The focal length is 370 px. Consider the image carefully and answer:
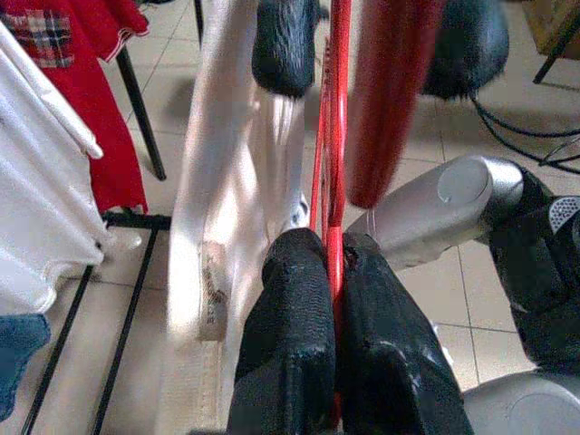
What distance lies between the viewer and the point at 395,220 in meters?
0.419

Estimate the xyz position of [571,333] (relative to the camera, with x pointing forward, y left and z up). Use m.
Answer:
(0.256, -0.200, -0.080)

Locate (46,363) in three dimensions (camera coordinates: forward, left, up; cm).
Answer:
(83.7, 56.4, -33.2)

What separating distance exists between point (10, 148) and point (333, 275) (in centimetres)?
57.3

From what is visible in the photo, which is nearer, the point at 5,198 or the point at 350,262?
the point at 350,262

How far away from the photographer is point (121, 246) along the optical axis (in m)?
0.966

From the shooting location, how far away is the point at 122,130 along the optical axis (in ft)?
2.425

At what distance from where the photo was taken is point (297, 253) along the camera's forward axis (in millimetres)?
76

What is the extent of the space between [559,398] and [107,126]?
2.525 feet

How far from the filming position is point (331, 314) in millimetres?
64

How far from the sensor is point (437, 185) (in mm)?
367

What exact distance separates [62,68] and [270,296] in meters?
0.691

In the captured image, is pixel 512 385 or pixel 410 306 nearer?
pixel 410 306

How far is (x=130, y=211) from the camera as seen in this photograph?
38.89 inches

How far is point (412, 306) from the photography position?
68mm

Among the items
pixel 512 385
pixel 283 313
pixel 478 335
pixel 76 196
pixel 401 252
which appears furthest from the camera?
pixel 478 335

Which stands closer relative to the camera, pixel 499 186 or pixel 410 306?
pixel 410 306

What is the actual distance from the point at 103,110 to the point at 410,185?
58.6cm

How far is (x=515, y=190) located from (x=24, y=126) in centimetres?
58.4

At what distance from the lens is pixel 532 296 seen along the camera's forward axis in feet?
0.926

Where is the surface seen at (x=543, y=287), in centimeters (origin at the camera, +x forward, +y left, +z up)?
(27.4, -19.3, -5.1)

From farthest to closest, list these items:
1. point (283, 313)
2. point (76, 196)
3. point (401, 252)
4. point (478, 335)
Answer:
1. point (478, 335)
2. point (76, 196)
3. point (401, 252)
4. point (283, 313)

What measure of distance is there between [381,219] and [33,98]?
467 mm
